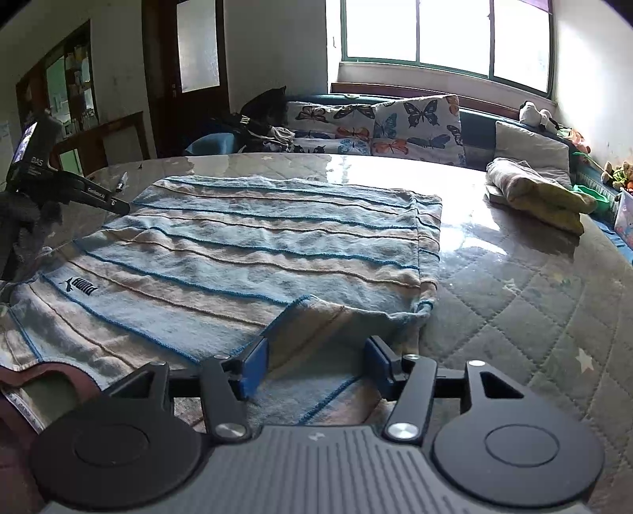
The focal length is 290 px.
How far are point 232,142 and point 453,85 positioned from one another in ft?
6.357

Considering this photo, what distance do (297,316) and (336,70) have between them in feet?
8.126

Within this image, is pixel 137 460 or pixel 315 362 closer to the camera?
pixel 137 460

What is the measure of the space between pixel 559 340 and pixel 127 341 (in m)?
0.320

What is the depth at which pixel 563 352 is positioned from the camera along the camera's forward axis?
15.5 centimetres

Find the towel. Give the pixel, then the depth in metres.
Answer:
(253, 245), 0.275 metres

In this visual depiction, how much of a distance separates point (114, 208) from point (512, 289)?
458 millimetres

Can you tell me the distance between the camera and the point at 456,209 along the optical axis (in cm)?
33.8

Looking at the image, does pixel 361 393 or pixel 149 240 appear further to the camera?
pixel 149 240

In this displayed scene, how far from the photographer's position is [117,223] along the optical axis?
0.335 metres

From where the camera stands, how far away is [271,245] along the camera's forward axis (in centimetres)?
27.2

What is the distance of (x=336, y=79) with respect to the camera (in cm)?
206.5

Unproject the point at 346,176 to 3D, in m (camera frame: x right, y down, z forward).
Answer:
(0.046, -0.149, 0.432)

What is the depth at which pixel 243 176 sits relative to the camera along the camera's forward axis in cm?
44.8

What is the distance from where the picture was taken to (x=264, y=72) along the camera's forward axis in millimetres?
1758

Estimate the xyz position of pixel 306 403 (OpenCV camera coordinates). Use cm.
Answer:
(-0.5, 6.7, 14.2)

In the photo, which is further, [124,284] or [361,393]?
[124,284]

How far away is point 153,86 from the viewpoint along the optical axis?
1.970 metres

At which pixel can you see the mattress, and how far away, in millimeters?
[514,316], 189 millimeters
